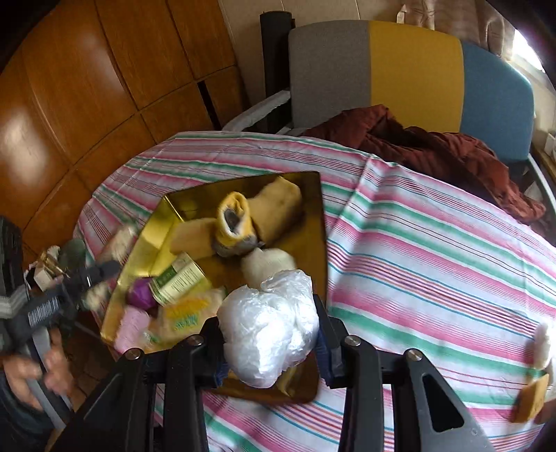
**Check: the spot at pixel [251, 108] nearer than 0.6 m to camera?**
No

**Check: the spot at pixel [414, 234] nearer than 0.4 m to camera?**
Yes

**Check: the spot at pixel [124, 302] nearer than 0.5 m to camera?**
Yes

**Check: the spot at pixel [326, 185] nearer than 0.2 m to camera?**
No

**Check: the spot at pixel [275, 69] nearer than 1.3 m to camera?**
Yes

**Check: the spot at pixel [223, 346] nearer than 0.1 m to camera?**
Yes

